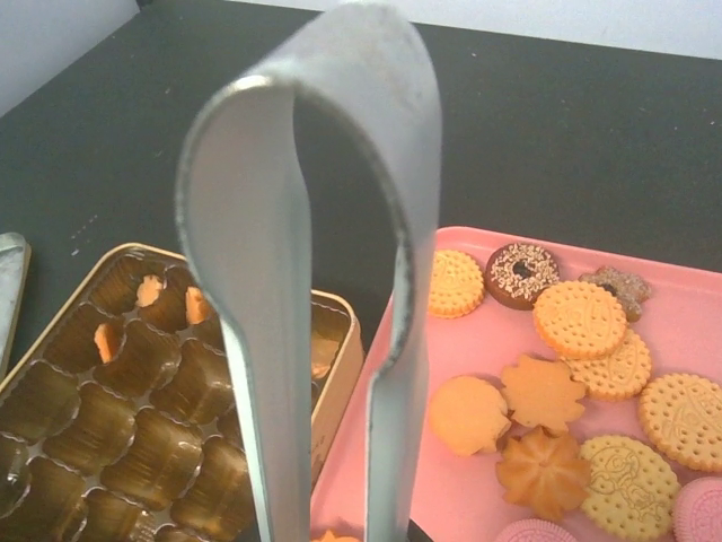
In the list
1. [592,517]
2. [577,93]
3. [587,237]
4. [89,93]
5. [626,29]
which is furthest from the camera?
[89,93]

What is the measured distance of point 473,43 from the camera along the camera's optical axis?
50.2 centimetres

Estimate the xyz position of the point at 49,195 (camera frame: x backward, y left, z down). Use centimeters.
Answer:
(-44.5, 30.0, -7.2)

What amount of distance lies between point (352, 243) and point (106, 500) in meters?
0.222

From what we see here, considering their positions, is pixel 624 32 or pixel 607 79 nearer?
pixel 607 79

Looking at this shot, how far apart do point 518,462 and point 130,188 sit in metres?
0.385

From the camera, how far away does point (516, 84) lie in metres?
0.451

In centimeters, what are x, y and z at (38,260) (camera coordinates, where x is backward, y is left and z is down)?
(-39.4, 27.5, -0.9)

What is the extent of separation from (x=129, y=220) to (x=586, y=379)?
0.363 metres

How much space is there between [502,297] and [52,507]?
275 mm

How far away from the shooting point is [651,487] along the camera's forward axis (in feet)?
0.778

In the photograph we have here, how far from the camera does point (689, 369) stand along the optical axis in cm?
27.5

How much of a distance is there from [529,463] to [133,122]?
0.483 metres

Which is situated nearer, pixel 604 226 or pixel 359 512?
pixel 359 512

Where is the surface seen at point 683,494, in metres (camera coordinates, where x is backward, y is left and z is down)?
(-0.230, -0.145, 0.101)

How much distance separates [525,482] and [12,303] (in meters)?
0.381

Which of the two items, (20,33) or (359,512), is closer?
(359,512)

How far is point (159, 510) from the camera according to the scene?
23.0 centimetres

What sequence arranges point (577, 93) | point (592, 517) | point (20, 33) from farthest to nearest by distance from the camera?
point (20, 33) > point (577, 93) > point (592, 517)

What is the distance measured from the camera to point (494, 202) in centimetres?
36.8

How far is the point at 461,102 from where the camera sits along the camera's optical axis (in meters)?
0.444

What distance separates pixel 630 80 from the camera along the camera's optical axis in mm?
434

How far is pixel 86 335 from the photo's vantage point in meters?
0.293
